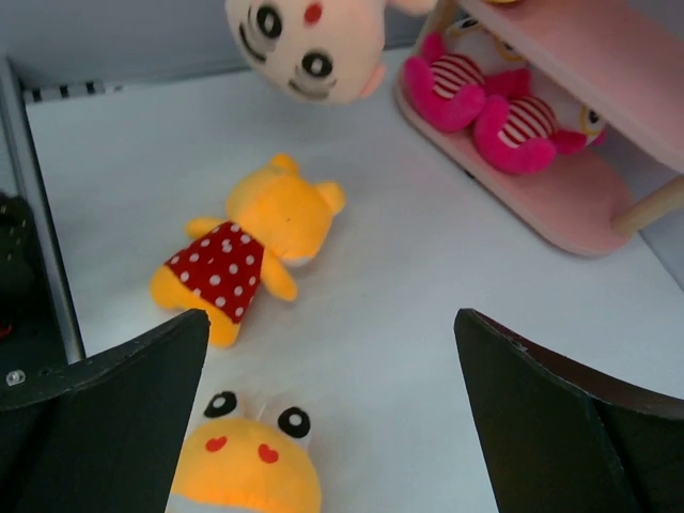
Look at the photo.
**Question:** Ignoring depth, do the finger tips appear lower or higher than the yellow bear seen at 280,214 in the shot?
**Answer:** Lower.

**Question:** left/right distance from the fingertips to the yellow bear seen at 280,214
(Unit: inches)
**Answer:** 2.1 inches left.

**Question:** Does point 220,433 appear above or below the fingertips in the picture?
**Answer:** Below.

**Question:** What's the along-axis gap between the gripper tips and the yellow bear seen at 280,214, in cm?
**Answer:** 20.9 centimetres.

